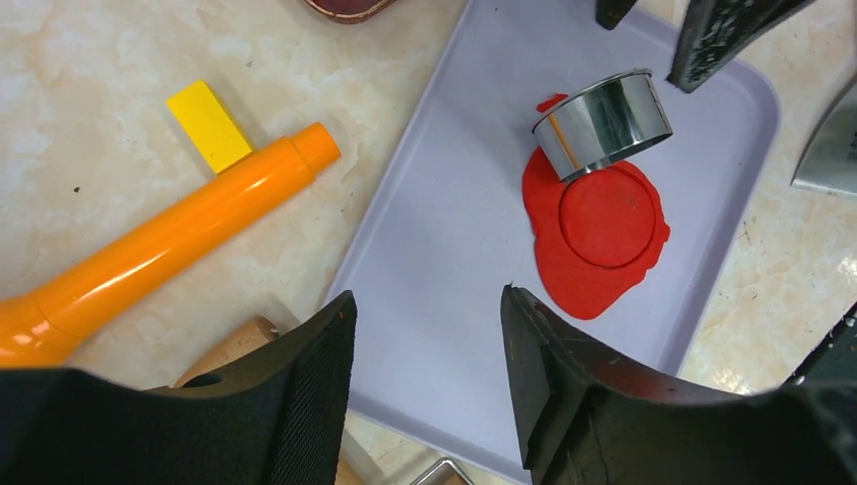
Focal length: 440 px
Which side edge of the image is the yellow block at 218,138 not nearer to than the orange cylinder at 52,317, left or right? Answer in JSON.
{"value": "left"}
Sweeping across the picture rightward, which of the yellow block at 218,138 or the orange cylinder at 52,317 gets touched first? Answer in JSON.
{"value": "the orange cylinder"}
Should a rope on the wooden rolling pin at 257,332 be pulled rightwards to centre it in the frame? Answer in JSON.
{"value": "yes"}
